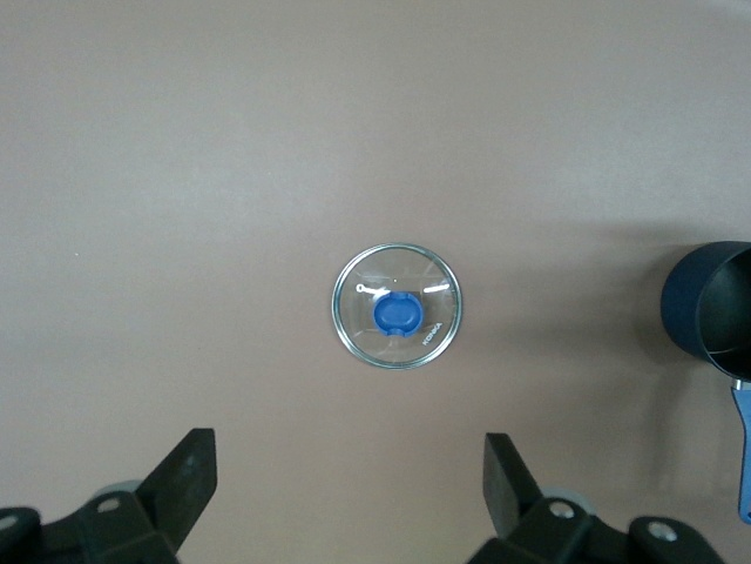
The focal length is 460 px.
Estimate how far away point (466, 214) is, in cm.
59.6
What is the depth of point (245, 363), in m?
0.63
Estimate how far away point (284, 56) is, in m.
0.57
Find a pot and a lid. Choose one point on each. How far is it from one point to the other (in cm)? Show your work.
Pot: at (711, 313), depth: about 59.9 cm
Lid: at (398, 307), depth: about 54.3 cm
Difference in the image plane: about 41.9 cm
Depth difference = 59.9 - 54.3 = 5.6 cm
Total distance = sqrt(difference in the image plane^2 + depth difference^2) = sqrt(41.9^2 + 5.6^2) = 42.3 cm
